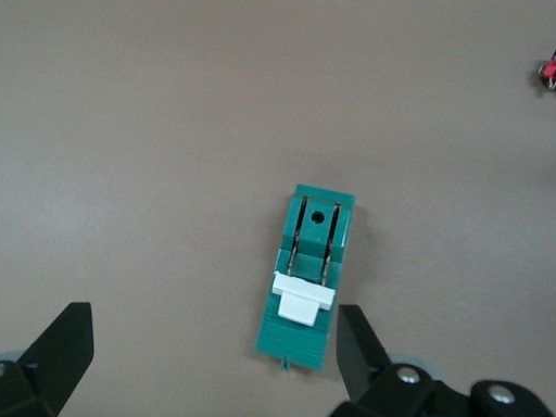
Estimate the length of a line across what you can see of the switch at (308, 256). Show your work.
Actual span ≈ 12.1 cm
Edge pixels: (286, 368), (322, 189)
Apparent span = sqrt((322 - 286)^2 + (368 - 189)^2) = 183 px
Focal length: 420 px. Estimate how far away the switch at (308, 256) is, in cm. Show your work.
Distance = focal length * actual span / apparent span = 420 * 12.1 / 183 = 27.8 cm
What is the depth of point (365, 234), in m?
0.316
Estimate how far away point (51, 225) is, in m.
0.358
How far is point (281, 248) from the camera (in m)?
0.285
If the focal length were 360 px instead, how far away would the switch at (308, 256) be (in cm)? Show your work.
Distance = focal length * actual span / apparent span = 360 * 12.1 / 183 = 23.8 cm
